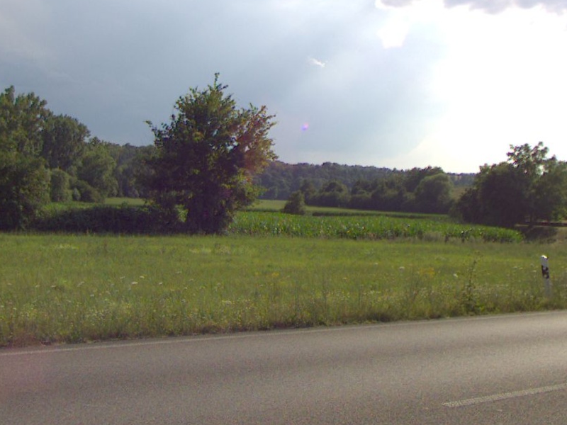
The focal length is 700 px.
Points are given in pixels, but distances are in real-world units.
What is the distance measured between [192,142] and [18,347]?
112ft

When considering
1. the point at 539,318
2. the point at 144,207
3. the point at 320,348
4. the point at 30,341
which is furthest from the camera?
the point at 144,207

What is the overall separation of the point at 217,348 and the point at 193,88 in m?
36.3

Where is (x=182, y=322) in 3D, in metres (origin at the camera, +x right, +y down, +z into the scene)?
(-1.44, 1.49, 9.74)

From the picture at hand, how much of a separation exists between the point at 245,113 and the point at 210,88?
2510mm

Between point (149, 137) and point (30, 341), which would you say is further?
point (149, 137)

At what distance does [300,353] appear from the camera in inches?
316

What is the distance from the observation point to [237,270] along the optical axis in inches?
652

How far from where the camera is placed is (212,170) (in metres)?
43.7

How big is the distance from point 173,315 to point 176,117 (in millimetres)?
32230

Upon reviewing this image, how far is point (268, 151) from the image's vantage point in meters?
42.6

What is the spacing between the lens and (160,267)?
16.1 m

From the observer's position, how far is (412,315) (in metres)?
12.0

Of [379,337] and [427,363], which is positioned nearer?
[427,363]

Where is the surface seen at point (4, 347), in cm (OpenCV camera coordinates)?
(-315, 147, 749)

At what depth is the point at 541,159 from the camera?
80.5 m

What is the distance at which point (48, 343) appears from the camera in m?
7.83

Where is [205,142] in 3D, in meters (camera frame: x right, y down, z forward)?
(-4.59, -3.86, 40.25)

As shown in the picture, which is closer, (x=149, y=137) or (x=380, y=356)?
(x=380, y=356)

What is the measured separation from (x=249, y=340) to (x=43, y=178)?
106 ft

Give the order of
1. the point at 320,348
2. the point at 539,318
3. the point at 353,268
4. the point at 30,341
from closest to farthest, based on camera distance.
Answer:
the point at 30,341, the point at 320,348, the point at 539,318, the point at 353,268

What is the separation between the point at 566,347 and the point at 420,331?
180cm

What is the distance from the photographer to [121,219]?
130 feet
